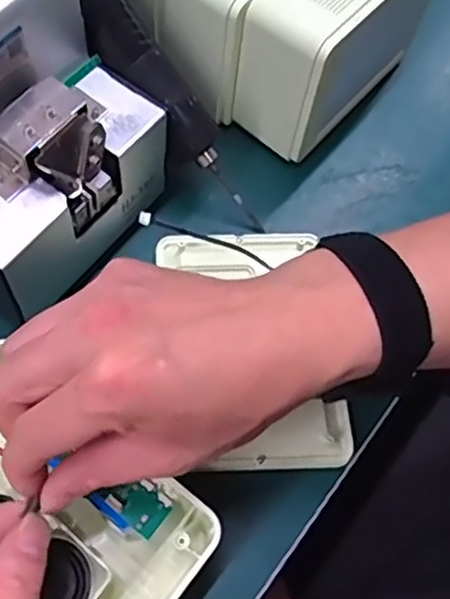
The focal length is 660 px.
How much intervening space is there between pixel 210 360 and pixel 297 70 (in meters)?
0.197

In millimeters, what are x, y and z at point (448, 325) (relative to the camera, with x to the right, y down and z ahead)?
(87, 10, 266)

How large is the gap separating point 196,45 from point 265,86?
4.8 centimetres

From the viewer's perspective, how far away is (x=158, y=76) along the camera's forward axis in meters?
0.360

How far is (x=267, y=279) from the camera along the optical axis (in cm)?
27.3

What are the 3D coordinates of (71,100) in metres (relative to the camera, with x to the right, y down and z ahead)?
(-0.075, -0.097, 0.314)

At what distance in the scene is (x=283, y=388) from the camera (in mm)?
254

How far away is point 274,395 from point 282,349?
1.8cm

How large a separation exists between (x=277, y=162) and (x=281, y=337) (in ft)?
0.670

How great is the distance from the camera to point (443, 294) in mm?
265

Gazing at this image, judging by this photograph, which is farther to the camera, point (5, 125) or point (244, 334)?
point (5, 125)

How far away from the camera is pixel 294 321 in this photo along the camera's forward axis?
10.13 inches

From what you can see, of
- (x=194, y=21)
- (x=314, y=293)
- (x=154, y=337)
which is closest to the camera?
(x=154, y=337)

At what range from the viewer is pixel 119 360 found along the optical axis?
23.1 cm

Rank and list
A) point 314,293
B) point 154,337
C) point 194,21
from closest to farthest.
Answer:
point 154,337, point 314,293, point 194,21

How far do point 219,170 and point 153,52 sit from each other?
0.081m

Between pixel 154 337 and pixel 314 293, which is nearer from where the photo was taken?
pixel 154 337

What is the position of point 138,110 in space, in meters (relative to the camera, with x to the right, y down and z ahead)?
(-0.046, -0.100, 0.345)

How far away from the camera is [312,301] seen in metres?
0.263

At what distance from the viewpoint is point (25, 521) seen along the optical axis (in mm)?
271

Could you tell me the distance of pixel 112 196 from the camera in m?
0.351

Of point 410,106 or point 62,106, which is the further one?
point 410,106
